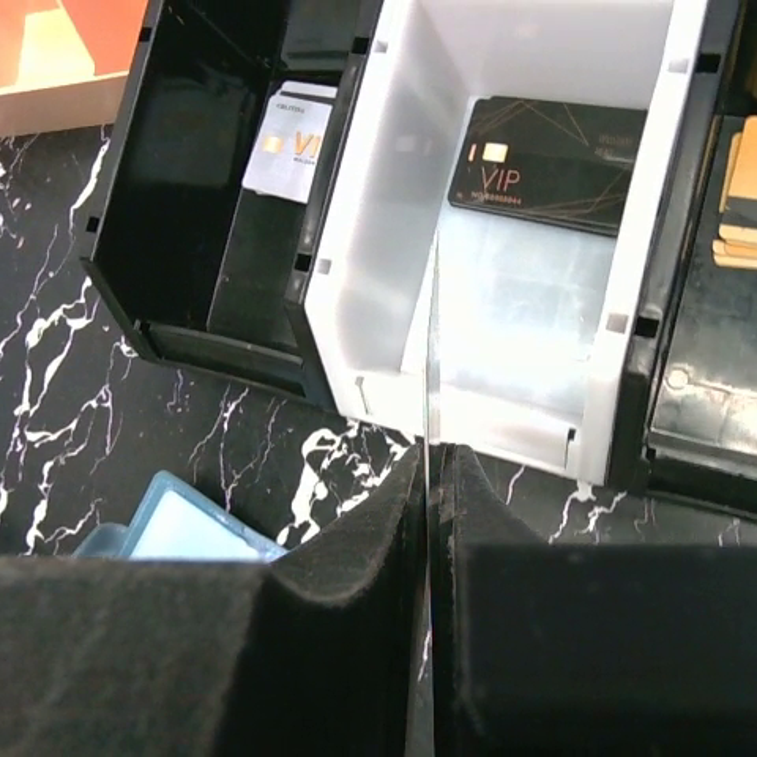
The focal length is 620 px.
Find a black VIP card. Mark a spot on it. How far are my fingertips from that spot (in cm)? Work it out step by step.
Where the fingertips would meet: pixel (434, 454), depth: about 14.9 cm
Black VIP card: pixel (549, 158), depth: about 28.5 cm
Ahead = object depth - fingertip depth = 28.5 - 14.9 = 13.6 cm
Right of the fingertips: about 4.6 cm
Down from the fingertips: about -12.1 cm
Total distance = sqrt(ahead^2 + right^2 + down^2) = sqrt(13.6^2 + 4.6^2 + (-12.1)^2) = 18.8 cm
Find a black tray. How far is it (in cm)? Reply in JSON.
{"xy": [152, 268], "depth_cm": 30.2}
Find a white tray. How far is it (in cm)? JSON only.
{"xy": [372, 237], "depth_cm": 25.4}
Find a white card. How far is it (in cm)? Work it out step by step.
Pixel: (286, 150)
Edges: (273, 196), (303, 84)
Span in the image = sqrt((303 - 273)^2 + (196 - 84)^2) = 116 px
Actual span: about 6.3 cm
Distance = focal length * actual span / span in the image = 620 * 6.3 / 116 = 33.7 cm
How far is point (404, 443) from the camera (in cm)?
30.2
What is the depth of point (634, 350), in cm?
19.9
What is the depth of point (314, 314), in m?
0.24
